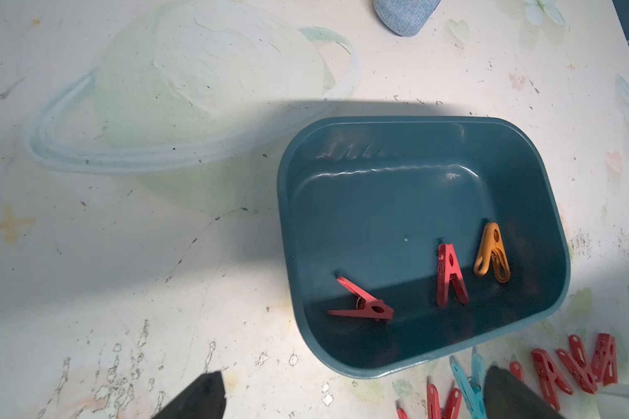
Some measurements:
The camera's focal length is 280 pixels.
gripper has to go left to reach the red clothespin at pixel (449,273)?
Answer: no
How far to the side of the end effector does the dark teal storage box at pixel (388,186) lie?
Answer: 3.4 cm to the right
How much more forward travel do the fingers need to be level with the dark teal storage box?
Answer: 19.4 cm
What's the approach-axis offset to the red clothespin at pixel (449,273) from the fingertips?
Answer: 15.0 cm
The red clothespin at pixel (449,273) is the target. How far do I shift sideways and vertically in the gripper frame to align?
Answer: 9.1 cm to the right, 7.6 cm down
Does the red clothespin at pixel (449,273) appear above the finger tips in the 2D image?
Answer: yes
